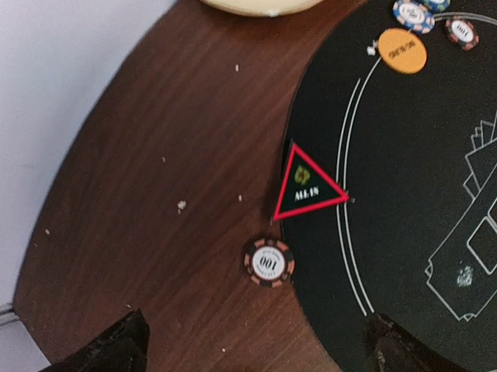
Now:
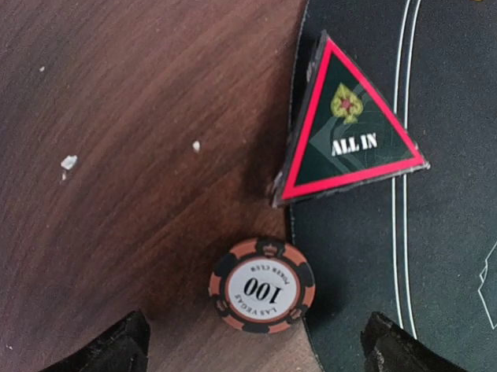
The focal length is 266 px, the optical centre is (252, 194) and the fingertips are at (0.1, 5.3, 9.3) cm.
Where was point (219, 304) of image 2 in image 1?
[248, 270]
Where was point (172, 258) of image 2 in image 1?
[229, 249]
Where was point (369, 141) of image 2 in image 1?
[314, 192]
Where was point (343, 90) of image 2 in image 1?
[300, 169]
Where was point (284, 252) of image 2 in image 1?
[277, 244]
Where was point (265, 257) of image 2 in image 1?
[269, 246]
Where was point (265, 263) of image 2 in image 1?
[269, 249]
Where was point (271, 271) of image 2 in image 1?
[271, 253]
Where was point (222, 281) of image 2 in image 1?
[250, 257]
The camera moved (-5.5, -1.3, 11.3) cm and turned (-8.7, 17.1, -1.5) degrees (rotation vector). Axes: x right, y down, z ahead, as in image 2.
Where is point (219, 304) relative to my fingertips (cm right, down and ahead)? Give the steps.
Match in image 1: (248, 270)
Lens distortion: small
Without the rotation = (248, 270) rotated by (8.7, -17.1, 1.5) degrees = (166, 229)
Disparity in y = 229 − 304 = -75 px
Pixels from centre = 229 − 194 = 35 px
Depth = (focal length × move down − pixels from centre × move ahead) ÷ disparity = (266 × (-1.3) − 35 × 11.3) ÷ (-75) = (-345.8 − 395.5) ÷ (-75) = -741.3 ÷ (-75) = 9.9 cm
Right of the camera ≈ -1.3 cm
Down from the camera ≈ 4.4 cm
Offset = (right, down, depth) − fingertips = (-1.3, 4.4, 9.9) − (0.1, 5.3, 9.3) = (-1.4, -0.9, 0.6) cm
Between the fingers? maybe
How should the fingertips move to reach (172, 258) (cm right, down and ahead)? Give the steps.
Match in image 1: (229, 249)
Lens distortion: small
Without the rotation = (229, 249) rotated by (8.7, -17.1, 1.5) degrees = (145, 208)
Disparity in y = 208 − 258 = -50 px
Pixels from centre = 208 − 194 = 14 px
Depth = (focal length × move down − pixels from centre × move ahead) ÷ disparity = (266 × (-1.3) − 14 × 11.3) ÷ (-50) = (-345.8 − 158.2) ÷ (-50) = -504 ÷ (-50) = 10.1 cm
Right of the camera ≈ -3.2 cm
Down from the camera ≈ 2.6 cm
Offset = (right, down, depth) − fingertips = (-3.2, 2.6, 10.1) − (0.1, 5.3, 9.3) = (-3.3, -2.7, 0.8) cm
Between the fingers? no
